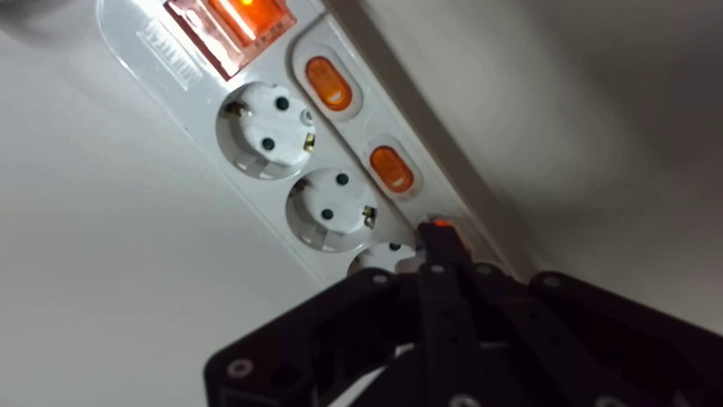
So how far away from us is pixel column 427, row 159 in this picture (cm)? Roughly 18.3 cm
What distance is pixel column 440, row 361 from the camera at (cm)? Roughly 8.0 cm
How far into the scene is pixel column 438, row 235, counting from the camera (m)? Roughly 0.156 m
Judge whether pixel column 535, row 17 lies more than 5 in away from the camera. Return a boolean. True
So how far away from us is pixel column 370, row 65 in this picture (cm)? Roughly 17.5 cm
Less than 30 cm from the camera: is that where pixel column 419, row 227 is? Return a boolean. True
